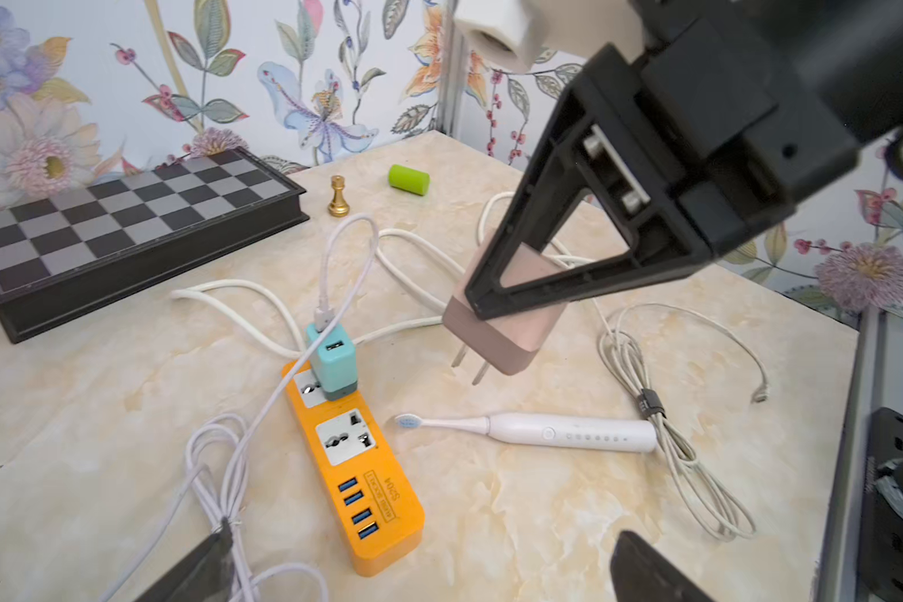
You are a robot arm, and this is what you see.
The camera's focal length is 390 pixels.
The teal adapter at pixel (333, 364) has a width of 3.1 centimetres.
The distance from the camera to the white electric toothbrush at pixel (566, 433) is 30.6 centimetres.
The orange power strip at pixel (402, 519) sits 24.2 centimetres from the camera.
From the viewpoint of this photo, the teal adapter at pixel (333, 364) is 26.6 centimetres away.
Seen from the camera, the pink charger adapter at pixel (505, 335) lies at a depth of 15.2 centimetres.
